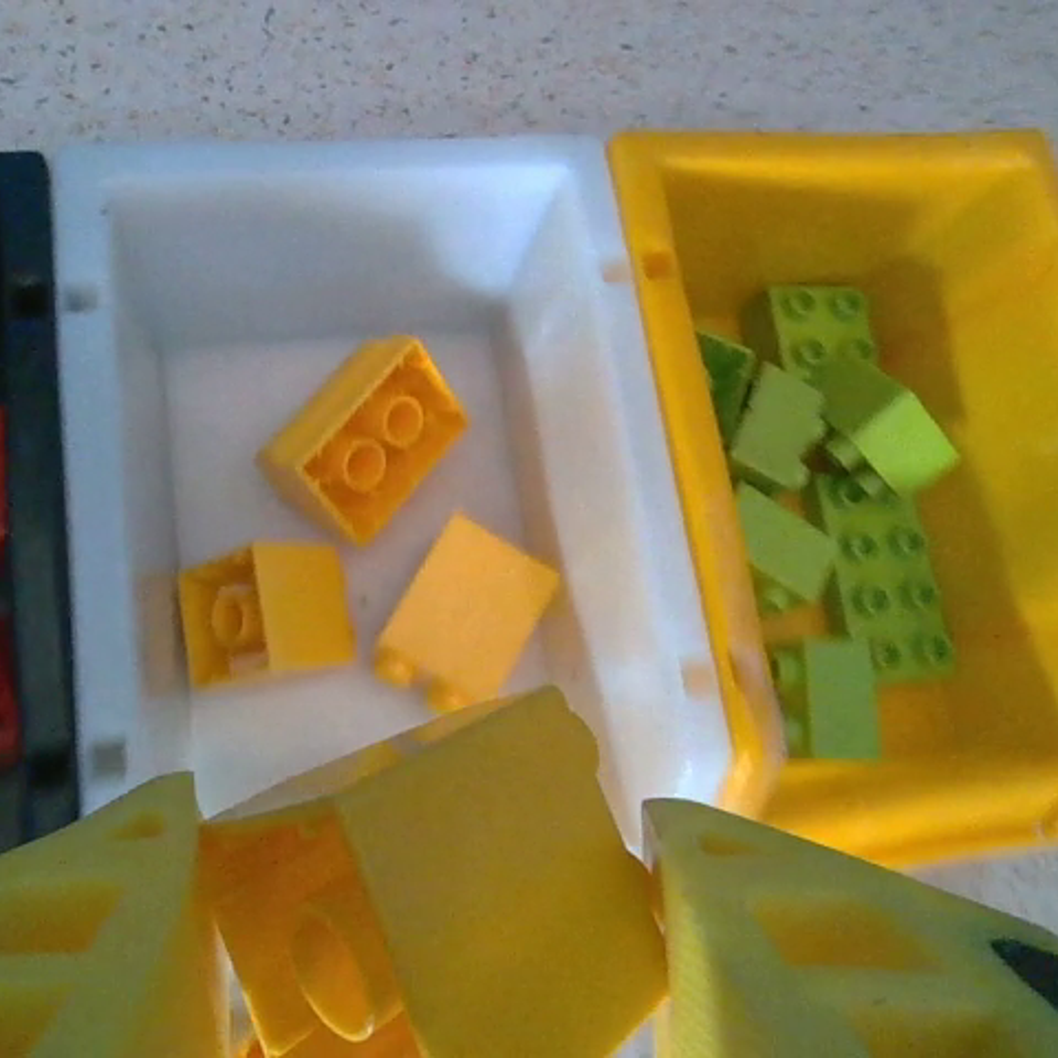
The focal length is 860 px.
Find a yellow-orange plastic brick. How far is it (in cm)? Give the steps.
Pixel: (483, 847)
Opposite edges: (243, 988), (623, 849)
Span in pixels = sqrt((623 - 243)^2 + (988 - 849)^2) = 405 px
Physical span ≈ 4.1 cm
Depth = focal length * physical span / span in pixels = 860 * 4.1 / 405 = 8.7 cm
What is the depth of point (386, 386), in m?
0.224
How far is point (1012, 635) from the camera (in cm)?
23.1
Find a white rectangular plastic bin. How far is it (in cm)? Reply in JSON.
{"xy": [320, 168], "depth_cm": 18.4}
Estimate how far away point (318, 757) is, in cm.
22.8
